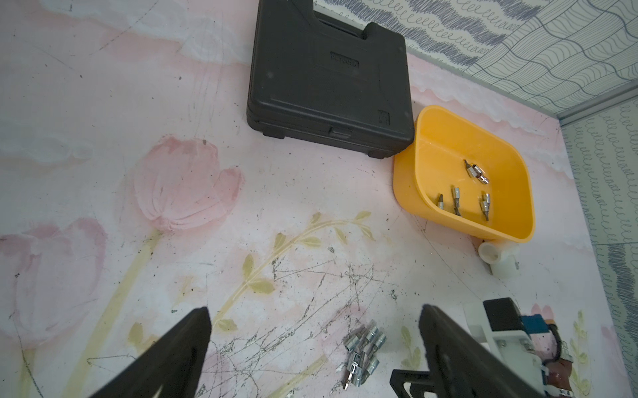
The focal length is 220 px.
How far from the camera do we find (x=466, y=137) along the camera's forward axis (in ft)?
1.270

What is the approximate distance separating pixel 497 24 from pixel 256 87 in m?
0.498

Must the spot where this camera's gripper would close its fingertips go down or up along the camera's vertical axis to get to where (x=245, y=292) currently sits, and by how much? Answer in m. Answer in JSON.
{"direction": "down", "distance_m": 0.053}

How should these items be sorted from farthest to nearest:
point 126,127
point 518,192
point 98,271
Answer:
1. point 518,192
2. point 126,127
3. point 98,271

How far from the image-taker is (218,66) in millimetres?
304

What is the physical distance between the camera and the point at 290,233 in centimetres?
28.5

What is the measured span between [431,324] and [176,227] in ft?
0.822

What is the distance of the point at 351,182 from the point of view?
1.100ft

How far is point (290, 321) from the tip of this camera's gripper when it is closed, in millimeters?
189

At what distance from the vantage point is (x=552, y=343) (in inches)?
15.73

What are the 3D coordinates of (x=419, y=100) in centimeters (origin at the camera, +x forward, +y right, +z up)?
(43.5, 20.3, 17.0)

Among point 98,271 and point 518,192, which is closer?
point 98,271

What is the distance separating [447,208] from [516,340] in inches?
8.44

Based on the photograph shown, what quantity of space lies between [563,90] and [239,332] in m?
0.881

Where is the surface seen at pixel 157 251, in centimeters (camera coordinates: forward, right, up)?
(23.2, -16.3, -5.6)

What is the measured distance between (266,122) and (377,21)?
1.143 ft

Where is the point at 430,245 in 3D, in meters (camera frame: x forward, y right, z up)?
(0.359, 0.185, -0.077)

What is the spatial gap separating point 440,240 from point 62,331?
1.516ft

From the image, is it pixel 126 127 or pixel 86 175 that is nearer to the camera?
pixel 86 175

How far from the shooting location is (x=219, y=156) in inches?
10.91

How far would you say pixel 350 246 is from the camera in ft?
1.015

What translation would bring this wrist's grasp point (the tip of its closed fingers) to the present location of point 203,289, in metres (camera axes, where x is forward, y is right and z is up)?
(0.143, -0.119, -0.045)

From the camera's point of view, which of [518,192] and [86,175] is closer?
[86,175]

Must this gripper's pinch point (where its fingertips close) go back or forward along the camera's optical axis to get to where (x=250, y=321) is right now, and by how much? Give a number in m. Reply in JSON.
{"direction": "forward", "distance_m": 0.151}

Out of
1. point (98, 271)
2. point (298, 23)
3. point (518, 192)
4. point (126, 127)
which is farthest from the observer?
point (518, 192)

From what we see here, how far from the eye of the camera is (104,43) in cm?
26.2

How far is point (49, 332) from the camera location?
192 millimetres
